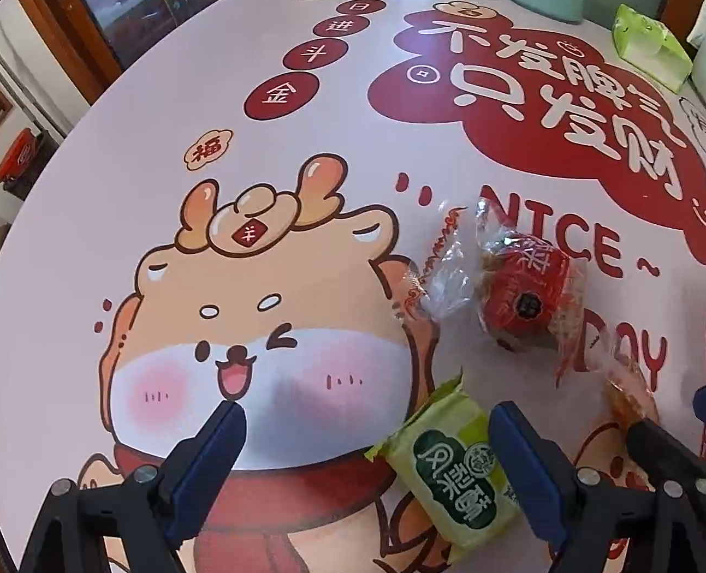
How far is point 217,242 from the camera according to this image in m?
0.17

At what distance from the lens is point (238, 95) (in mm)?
226

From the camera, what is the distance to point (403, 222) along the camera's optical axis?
16.3 centimetres

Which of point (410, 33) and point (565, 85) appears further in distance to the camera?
point (410, 33)

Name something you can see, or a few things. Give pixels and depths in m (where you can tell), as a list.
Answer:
- green tissue pack [648, 46]
- green packet [448, 482]: 0.100 m

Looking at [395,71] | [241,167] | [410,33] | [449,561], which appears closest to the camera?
[449,561]

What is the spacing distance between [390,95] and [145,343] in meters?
0.22

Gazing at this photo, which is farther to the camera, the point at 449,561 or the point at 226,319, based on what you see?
the point at 226,319

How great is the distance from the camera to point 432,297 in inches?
5.72

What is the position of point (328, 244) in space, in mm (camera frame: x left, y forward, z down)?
(12, 162, -20)

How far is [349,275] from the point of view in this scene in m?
0.15

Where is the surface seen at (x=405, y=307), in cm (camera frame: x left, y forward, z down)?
(-2.3, 14.6, 0.9)

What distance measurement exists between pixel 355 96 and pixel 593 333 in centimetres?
20.6

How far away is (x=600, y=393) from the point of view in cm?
12.0

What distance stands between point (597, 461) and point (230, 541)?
17.4cm

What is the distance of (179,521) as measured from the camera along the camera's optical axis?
58 mm

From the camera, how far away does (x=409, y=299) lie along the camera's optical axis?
0.15 meters

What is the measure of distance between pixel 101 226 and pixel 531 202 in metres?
0.28
